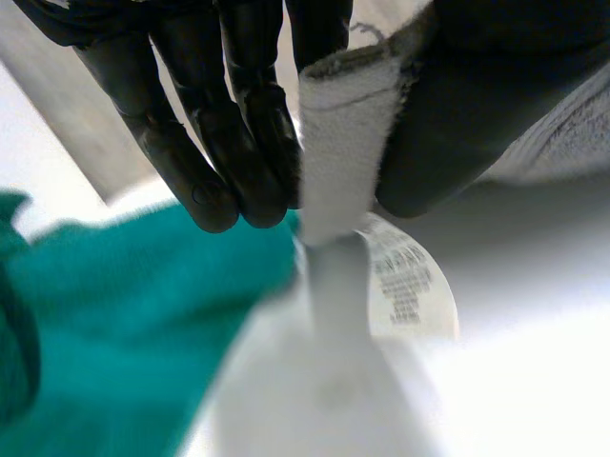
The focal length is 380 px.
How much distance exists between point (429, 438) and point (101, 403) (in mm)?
179

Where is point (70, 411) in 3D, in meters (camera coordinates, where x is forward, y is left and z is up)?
(0.213, 0.136, -0.104)

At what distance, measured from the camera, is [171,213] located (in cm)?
24.6

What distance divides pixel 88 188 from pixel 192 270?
531 mm

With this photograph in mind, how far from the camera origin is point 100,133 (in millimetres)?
657

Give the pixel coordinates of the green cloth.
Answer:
(125, 325)

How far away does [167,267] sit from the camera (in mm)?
247

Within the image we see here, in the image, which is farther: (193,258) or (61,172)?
(61,172)

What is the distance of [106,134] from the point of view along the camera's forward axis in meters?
0.66

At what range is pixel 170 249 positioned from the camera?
24.8 cm

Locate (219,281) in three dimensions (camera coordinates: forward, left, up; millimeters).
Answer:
(247, 57, -33)

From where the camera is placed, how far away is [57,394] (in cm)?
22.3

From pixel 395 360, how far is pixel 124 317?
0.17 m

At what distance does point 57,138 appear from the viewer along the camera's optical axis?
2.093ft

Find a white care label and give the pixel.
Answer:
(409, 287)

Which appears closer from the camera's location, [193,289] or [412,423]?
[412,423]

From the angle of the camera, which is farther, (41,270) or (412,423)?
(41,270)

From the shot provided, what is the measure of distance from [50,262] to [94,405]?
95mm

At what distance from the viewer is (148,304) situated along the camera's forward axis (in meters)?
0.24
